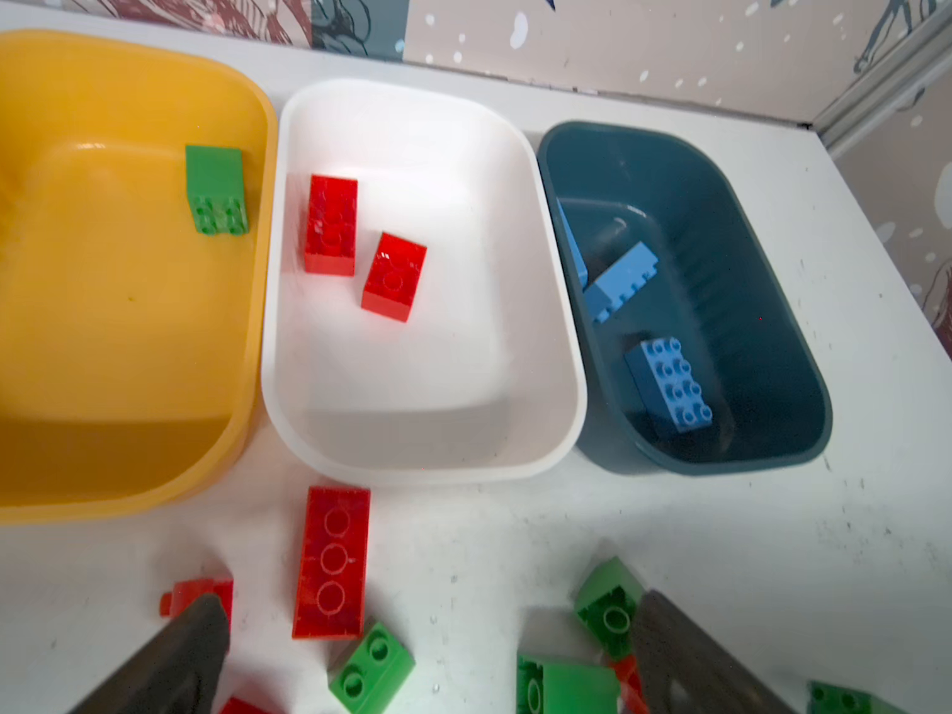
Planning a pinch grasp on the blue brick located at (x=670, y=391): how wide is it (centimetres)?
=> Approximately 3.9 cm.
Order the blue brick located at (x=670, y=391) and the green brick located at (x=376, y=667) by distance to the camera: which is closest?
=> The green brick.
